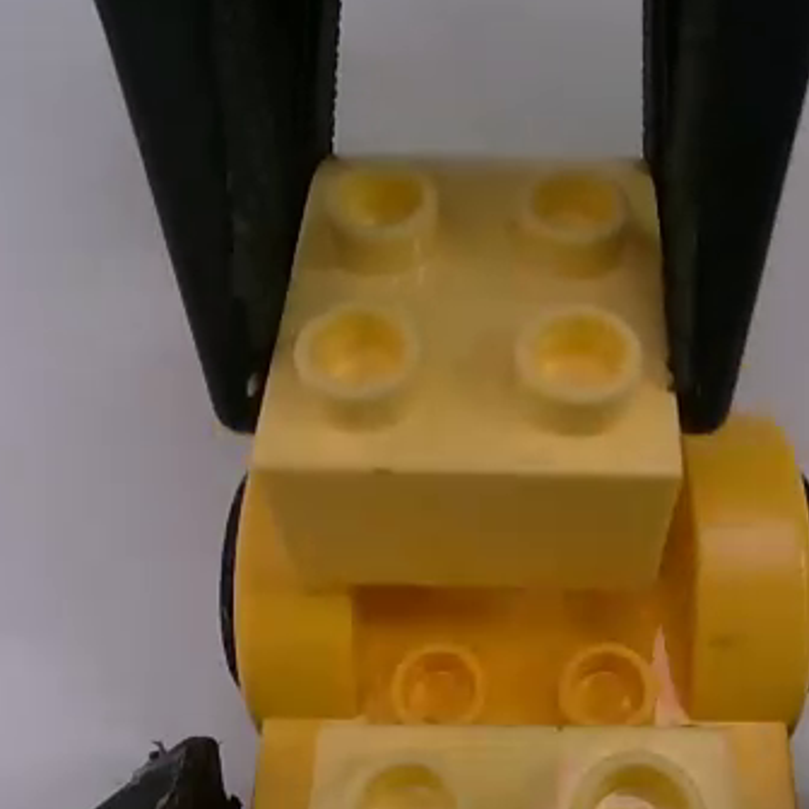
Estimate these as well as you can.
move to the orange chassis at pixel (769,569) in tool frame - right: 2.4 cm / up: 2.4 cm / forward: 0.5 cm
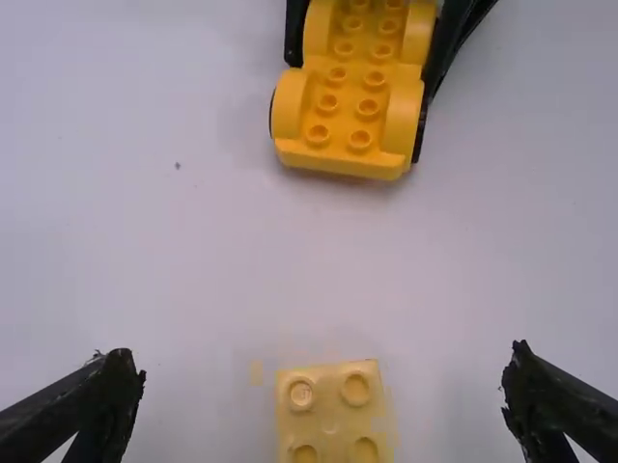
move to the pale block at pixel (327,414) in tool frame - right: 0.3 cm / down: 2.1 cm / forward: 0.4 cm
